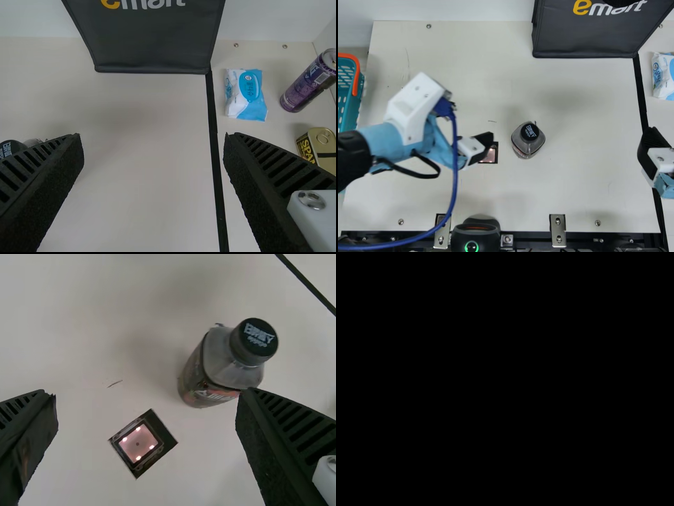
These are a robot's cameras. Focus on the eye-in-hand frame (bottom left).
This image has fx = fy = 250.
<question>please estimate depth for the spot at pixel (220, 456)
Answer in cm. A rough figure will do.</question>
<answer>34 cm</answer>
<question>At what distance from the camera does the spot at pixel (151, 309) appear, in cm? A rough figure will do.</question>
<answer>38 cm</answer>
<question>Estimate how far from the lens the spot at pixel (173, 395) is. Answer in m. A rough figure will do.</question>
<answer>0.35 m</answer>
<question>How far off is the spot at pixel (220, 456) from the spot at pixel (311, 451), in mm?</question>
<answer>281 mm</answer>
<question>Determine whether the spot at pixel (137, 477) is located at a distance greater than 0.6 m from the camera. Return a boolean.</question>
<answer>False</answer>
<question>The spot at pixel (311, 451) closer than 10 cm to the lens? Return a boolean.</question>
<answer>True</answer>
